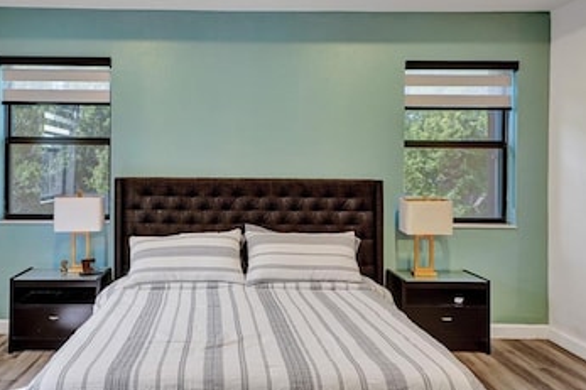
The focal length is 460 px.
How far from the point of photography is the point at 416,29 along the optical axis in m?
3.82

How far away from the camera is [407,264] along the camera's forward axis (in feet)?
12.9

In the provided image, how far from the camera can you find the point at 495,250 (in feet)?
13.2

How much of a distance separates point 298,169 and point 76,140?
5.96 ft

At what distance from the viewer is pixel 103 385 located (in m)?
1.64

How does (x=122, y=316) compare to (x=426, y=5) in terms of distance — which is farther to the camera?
(x=426, y=5)

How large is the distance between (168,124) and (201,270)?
126cm

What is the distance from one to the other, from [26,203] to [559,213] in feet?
14.0

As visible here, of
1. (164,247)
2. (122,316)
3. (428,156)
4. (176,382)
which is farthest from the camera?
(428,156)

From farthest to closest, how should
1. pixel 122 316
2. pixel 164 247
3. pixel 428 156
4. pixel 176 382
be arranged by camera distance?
1. pixel 428 156
2. pixel 164 247
3. pixel 122 316
4. pixel 176 382

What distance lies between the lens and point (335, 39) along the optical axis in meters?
3.72

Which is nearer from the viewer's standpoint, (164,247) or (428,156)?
(164,247)

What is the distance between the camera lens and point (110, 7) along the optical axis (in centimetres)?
340

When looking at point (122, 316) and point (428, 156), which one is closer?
point (122, 316)

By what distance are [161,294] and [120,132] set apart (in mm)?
1457

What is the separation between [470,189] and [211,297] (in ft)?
8.05

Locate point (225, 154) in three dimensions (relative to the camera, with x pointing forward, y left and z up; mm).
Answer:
(3655, 560, 329)

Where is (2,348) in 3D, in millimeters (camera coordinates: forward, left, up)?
(3179, 2117, -1116)

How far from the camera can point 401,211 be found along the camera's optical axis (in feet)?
12.3

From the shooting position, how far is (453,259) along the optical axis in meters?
3.97

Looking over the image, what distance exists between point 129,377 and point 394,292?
2445 millimetres

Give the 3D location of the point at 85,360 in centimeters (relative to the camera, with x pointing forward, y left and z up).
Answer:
(176, 82, -65)

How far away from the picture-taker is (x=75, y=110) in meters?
3.57
